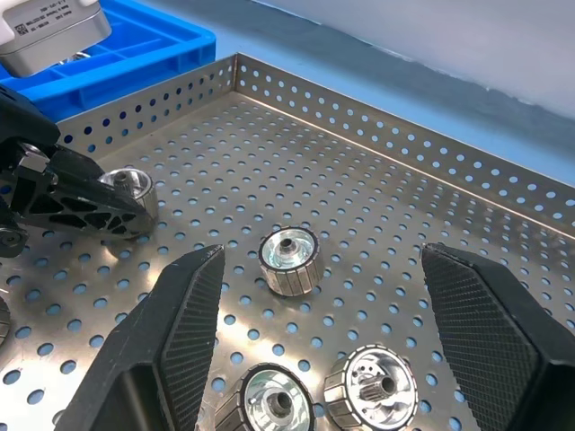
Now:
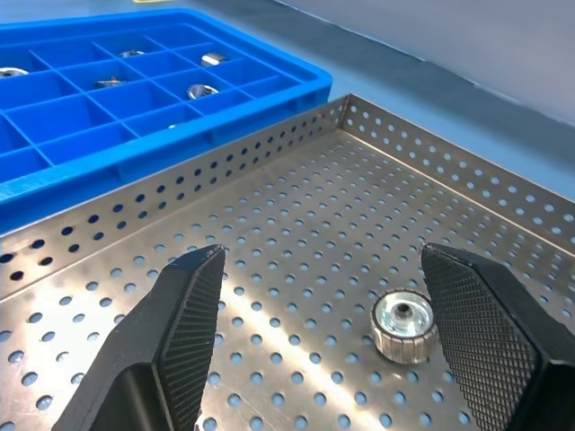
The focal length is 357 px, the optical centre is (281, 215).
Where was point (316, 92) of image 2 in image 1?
[198, 51]
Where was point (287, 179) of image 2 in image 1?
[179, 143]
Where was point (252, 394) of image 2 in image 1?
hidden
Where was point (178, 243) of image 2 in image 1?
hidden
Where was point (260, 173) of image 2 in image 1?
[148, 139]
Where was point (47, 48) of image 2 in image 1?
out of view
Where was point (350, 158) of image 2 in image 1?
[245, 117]
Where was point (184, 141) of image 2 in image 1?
[47, 104]
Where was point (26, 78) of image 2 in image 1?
out of view
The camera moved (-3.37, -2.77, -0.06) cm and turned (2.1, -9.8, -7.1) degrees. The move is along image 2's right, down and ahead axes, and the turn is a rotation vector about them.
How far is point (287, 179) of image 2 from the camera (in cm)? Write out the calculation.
In image 1: (179, 143)
Lens distortion: small
Without the rotation = (179, 143) rotated by (-2.1, 9.8, 7.1) degrees = (251, 151)
Shift in x = 251 − 287 = -36 px
Pixels from centre = 251 − 281 = -30 px
Depth = (focal length × move right − pixels from centre × move ahead) ÷ shift = (357 × (-3.37) − (-30) × (-0.06)) ÷ (-36) = (-1203.09 − 1.8) ÷ (-36) = -1204.89 ÷ (-36) = 33.5 cm
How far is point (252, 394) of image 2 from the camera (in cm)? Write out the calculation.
In image 1: hidden, so can't triangulate
Depth by eye ≈ 18.9 cm
